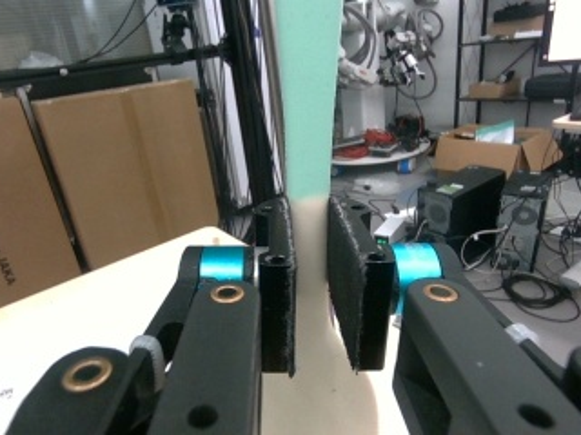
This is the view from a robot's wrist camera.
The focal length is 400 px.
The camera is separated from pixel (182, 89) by 199.8 cm.
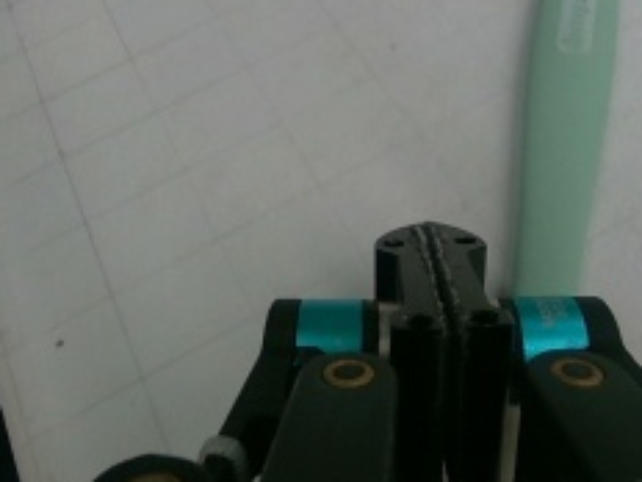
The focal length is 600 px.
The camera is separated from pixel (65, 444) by 11.3 cm.
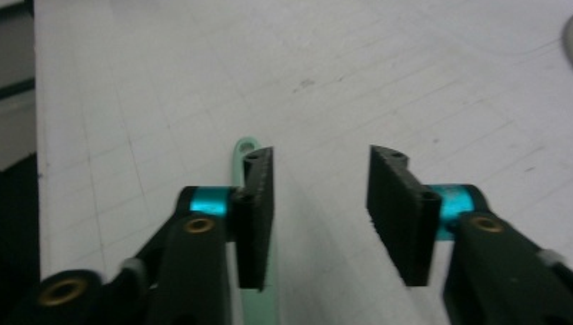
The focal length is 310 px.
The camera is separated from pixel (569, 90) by 17.6 cm.
